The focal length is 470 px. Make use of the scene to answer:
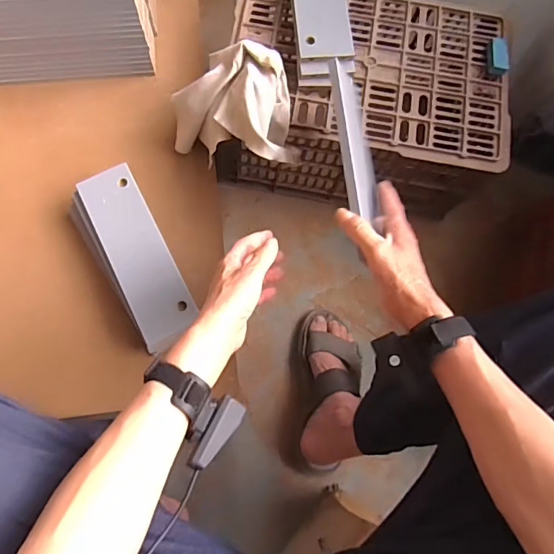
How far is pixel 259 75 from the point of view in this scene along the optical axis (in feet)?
2.088

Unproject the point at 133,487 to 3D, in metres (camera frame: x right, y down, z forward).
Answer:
(-0.112, 0.158, 0.371)

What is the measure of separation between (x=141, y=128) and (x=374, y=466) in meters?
0.695

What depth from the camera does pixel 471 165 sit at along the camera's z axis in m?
0.695

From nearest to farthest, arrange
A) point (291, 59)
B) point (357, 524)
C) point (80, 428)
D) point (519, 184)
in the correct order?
1. point (80, 428)
2. point (357, 524)
3. point (291, 59)
4. point (519, 184)

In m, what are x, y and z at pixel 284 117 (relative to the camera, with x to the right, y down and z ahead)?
(0.009, -0.236, 0.656)

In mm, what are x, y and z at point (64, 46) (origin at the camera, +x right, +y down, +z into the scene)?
(-348, -380, 710)

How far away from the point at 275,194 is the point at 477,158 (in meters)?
0.369

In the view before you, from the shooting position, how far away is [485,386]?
439 millimetres

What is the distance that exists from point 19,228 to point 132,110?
271 mm

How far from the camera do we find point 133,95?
2.547ft

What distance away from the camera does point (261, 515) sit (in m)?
0.798

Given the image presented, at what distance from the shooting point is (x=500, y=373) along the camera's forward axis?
17.78 inches

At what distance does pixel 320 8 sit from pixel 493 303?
570 mm

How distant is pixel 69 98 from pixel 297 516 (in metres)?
0.802

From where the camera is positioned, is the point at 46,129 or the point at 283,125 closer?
the point at 283,125

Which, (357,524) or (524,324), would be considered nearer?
(524,324)

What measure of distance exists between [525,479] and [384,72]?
57.6 centimetres

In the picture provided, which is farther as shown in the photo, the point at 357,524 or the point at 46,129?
the point at 46,129

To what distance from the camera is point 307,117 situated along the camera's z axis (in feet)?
2.263

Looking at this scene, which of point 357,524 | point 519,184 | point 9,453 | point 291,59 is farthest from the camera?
point 519,184

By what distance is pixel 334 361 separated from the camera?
0.793 metres

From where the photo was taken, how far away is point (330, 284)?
89.8 cm
